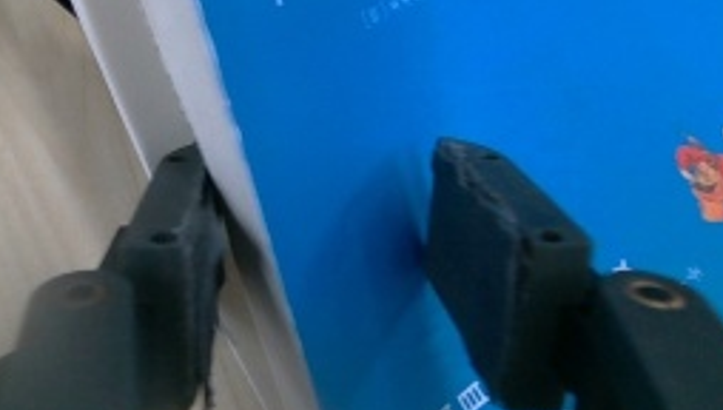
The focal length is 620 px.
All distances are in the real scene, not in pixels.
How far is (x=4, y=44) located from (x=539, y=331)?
14.6cm

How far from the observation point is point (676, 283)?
0.077 m

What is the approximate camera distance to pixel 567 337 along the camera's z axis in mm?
80

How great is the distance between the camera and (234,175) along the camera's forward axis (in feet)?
0.287

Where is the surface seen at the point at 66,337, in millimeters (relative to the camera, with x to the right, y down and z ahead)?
(-29, 13, 59)

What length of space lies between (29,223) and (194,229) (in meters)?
0.086

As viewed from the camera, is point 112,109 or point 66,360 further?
point 112,109

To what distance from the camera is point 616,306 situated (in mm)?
72

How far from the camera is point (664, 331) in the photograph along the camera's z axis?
6.9 cm

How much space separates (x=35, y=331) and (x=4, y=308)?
9.0cm

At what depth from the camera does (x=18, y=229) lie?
139 mm

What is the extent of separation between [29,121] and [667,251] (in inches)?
6.21

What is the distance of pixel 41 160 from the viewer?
14.4 centimetres

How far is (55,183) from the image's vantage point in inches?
5.63

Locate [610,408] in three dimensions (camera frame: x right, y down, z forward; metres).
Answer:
(0.026, 0.021, 0.072)

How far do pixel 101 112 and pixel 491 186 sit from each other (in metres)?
0.106

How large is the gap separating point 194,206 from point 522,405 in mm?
49

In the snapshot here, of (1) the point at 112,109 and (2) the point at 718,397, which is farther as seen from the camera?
(1) the point at 112,109

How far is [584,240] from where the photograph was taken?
0.076 metres

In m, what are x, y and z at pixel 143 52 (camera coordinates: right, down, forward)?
(-0.044, -0.031, 0.119)
